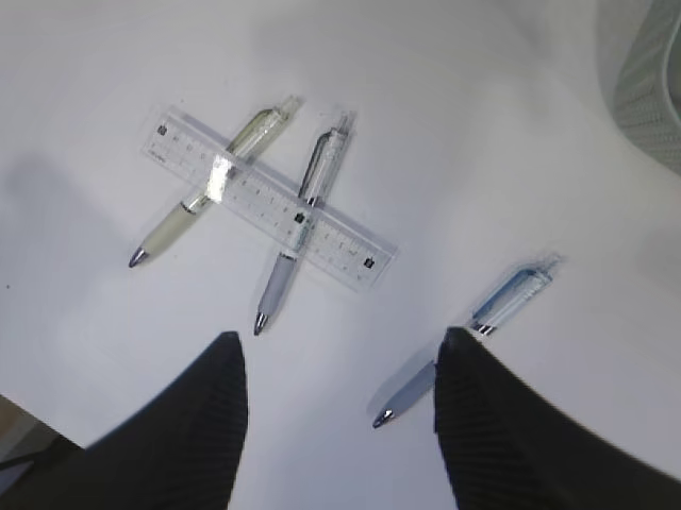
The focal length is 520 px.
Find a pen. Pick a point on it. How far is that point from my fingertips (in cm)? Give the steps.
Where the fingertips would meet: at (337, 344), depth ≈ 12.1 cm
Pen: at (330, 148), depth ≈ 31.3 cm
Forward = object depth - fingertip depth = 31.3 - 12.1 = 19.2 cm
Right of the fingertips ≈ -0.6 cm
Down from the fingertips ≈ -7.7 cm
Straight-line distance = √(forward² + right² + down²) = √(19.2² + (-0.6)² + (-7.7)²) = 20.7 cm
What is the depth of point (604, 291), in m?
0.307
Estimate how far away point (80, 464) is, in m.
0.069
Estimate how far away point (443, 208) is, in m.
0.315
